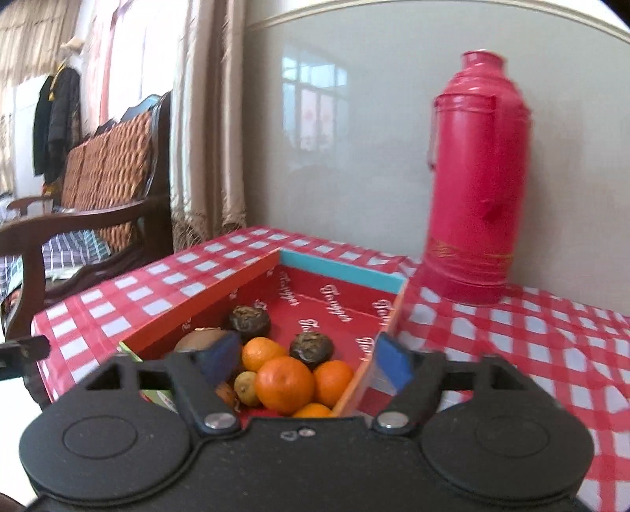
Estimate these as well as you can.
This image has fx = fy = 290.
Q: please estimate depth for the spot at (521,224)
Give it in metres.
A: 0.405 metres
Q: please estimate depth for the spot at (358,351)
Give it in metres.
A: 0.282 metres
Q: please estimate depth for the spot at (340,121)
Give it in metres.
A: 0.543 metres
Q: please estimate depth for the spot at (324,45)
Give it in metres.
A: 0.501 metres
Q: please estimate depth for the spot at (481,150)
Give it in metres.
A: 0.290 metres
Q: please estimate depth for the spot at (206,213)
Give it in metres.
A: 0.667 metres
